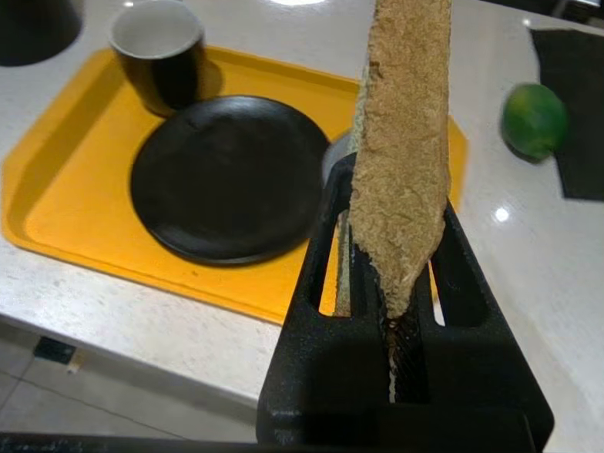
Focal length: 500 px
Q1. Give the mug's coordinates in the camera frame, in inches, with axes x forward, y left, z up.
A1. (20.6, 7.3, 6.9)

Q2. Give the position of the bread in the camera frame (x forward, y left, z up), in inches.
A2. (3.4, -0.4, 0.1)

